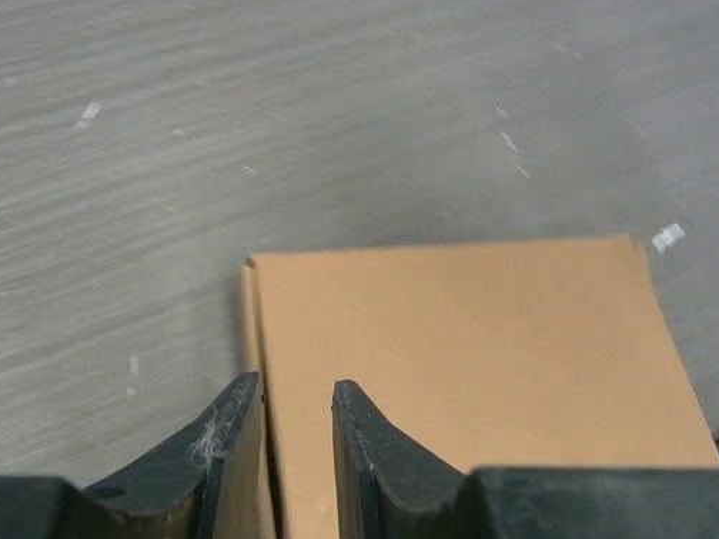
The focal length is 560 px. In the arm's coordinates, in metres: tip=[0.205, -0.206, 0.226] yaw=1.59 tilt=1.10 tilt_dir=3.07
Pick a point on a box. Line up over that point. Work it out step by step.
Box: at (471, 342)
Where the gripper would land: (231, 413)
Error right in the picture: about 0.127 m
Error up in the picture: about 0.038 m
Picture right, in the arm's axes = (cos(yaw), sin(yaw)) = (cos(1.59), sin(1.59)) = (-0.019, 1.000)
Picture up, in the arm's axes = (-sin(yaw), cos(yaw)) = (-1.000, -0.019)
Move = error right * picture right + error up * picture up = 0.127 * (-0.019, 1.000) + 0.038 * (-1.000, -0.019) = (-0.040, 0.126) m
Target = tip + move = (0.205, -0.206) + (-0.040, 0.126) = (0.165, -0.080) m
Distance to move = sqrt((-0.040)^2 + 0.126^2) = 0.132 m
Lined up before the move (within 0.02 m)? 0.132 >= 0.02, so no
